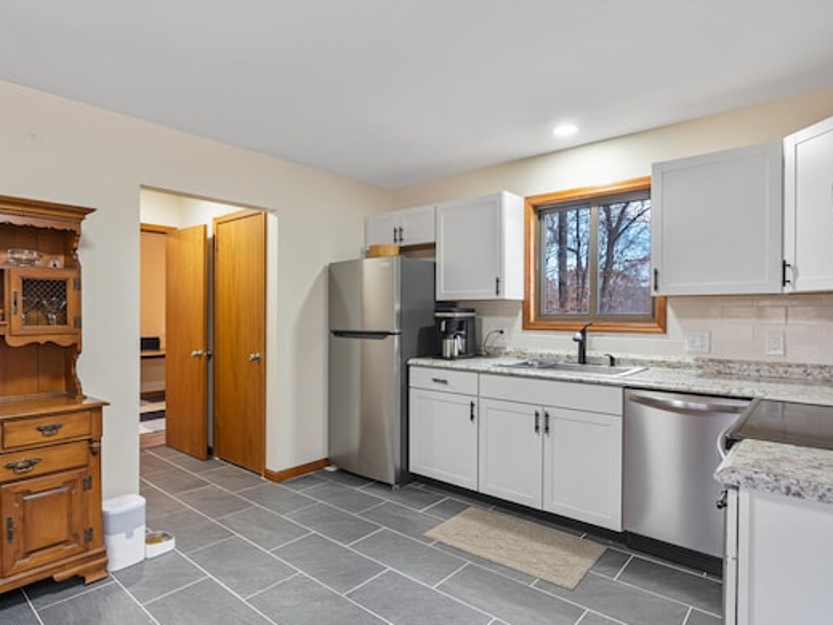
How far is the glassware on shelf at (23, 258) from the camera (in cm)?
244.9
